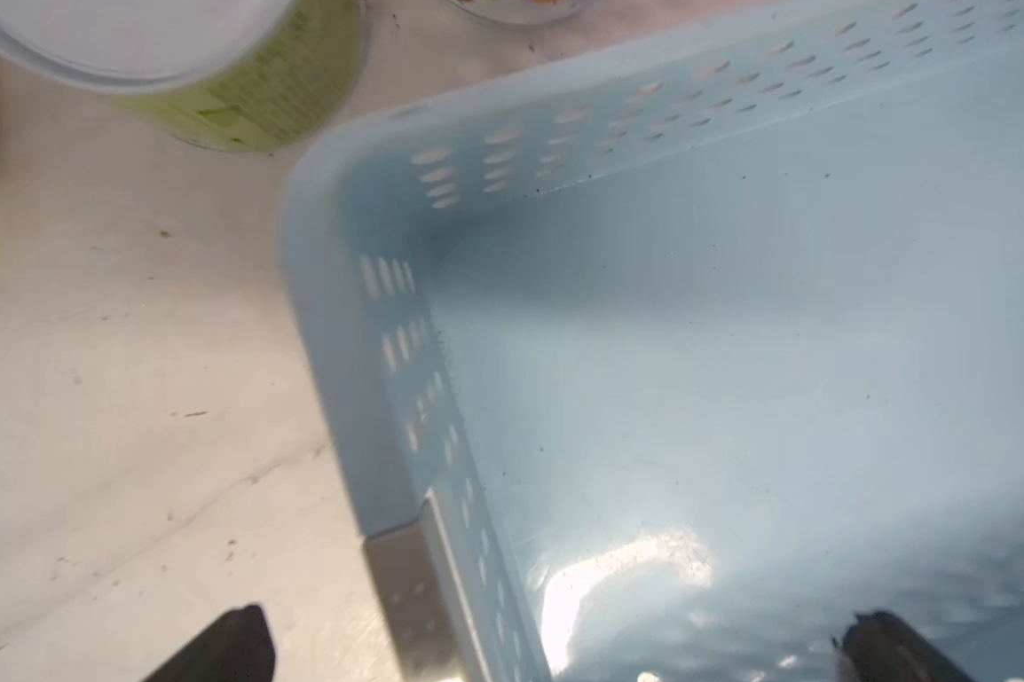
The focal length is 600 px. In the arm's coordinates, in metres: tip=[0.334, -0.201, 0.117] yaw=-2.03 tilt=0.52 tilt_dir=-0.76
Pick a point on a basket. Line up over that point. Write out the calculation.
Basket: at (842, 301)
Going straight down, the gripper lands at: (516, 484)
Error right in the picture ≈ 0.113 m
Error up in the picture ≈ 0.054 m
Picture right, in the arm's axes = (cos(yaw), sin(yaw)) = (cos(-2.03), sin(-2.03)) = (-0.443, -0.896)
Picture up, in the arm's axes = (-sin(yaw), cos(yaw)) = (0.896, -0.443)
Move = error right · picture right + error up · picture up = 0.113 · (-0.443, -0.896) + 0.054 · (0.896, -0.443) = (-0.002, -0.125) m
Target = tip + move = (0.334, -0.201) + (-0.002, -0.125) = (0.332, -0.326) m
Length of the move = √((-0.002)² + (-0.125)²) = 0.125 m
Already lined up (within 0.02 m)? 0.125 ≥ 0.02, so no
